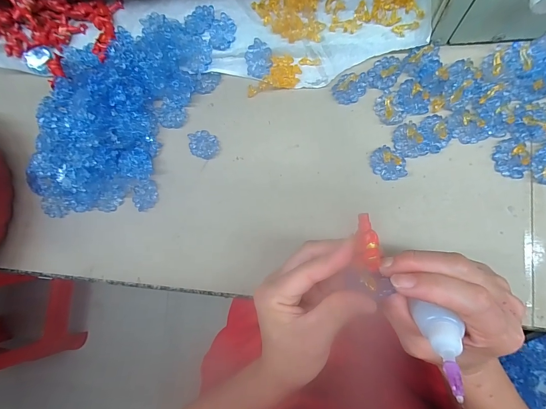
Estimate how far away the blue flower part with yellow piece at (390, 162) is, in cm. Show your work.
Endpoints: (369, 162), (406, 162)
Actual size ~ 3.8 cm
Size in pixels = 406 - 369 = 37 px
Focal length ~ 290 px
Depth = focal length * actual size / size in pixels = 290 * 3.8 / 37 = 29.8 cm
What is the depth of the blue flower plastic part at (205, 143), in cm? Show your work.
Endpoints: (188, 145), (219, 145)
Actual size ~ 3.6 cm
Size in pixels = 219 - 188 = 31 px
Depth = focal length * actual size / size in pixels = 290 * 3.6 / 31 = 33.7 cm
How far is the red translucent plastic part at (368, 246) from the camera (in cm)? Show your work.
Endpoints: (366, 213), (370, 272)
Actual size ~ 3.8 cm
Size in pixels = sqrt((370 - 366)**2 + (272 - 213)**2) = 59 px
Depth = focal length * actual size / size in pixels = 290 * 3.8 / 59 = 18.7 cm
